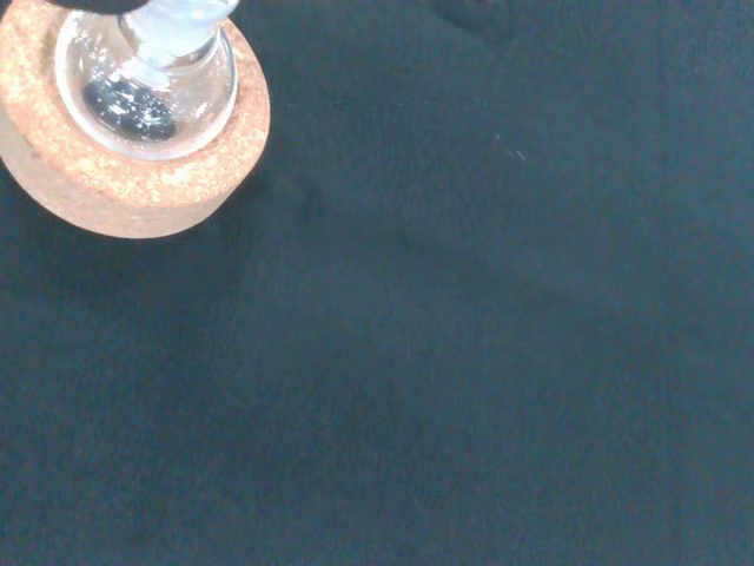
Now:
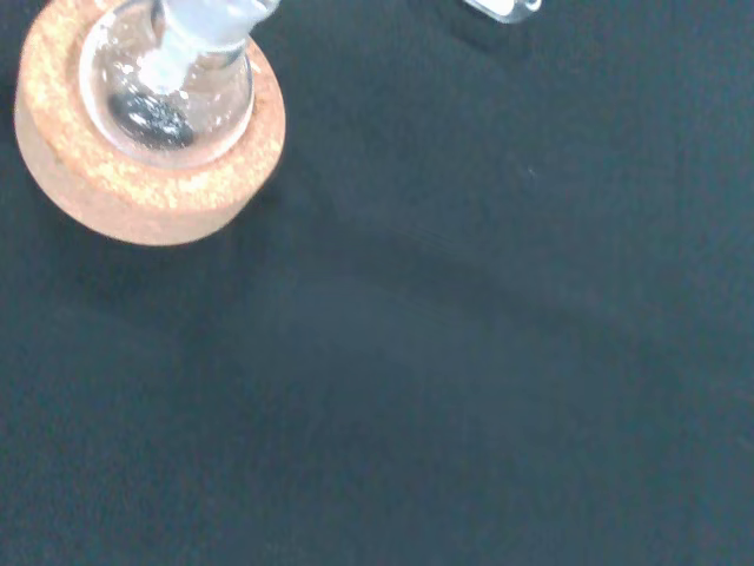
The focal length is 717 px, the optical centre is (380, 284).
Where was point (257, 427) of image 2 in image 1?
[247, 421]
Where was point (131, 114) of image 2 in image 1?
[109, 107]
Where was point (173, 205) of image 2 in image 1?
[156, 199]
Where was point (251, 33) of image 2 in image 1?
[231, 18]
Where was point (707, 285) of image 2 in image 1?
[696, 265]
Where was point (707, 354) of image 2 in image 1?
[696, 333]
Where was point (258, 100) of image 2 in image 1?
[241, 88]
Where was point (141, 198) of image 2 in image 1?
[123, 192]
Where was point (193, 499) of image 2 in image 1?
[185, 496]
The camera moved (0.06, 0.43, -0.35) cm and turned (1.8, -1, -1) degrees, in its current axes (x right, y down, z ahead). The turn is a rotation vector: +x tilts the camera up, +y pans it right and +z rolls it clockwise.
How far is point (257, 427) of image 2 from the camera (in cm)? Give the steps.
Match in image 1: (247, 421)
Lens distortion: small
Corrected for the turn = (247, 421) rotated by (-1.8, 1, 1) degrees = (257, 442)
Parallax in y = 442 - 427 = 15 px
Pixels from centre = 442 - 284 = 158 px
Depth = (focal length * move down - pixels from centre * move ahead) / parallax = (717 * 0.43 - 158 * (-0.35)) / 15 = (308.31 - (-55.3)) / 15 = 363.61 / 15 = 24.2 cm
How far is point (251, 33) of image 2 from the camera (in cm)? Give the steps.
Match in image 1: (231, 18)
Lens distortion: small
Corrected for the turn = (231, 18) rotated by (-1.8, 1, 1) degrees = (250, 42)
Parallax in y = 42 - 33 = 9 px, too small to triangulate
Depth by eye: about 27.8 cm
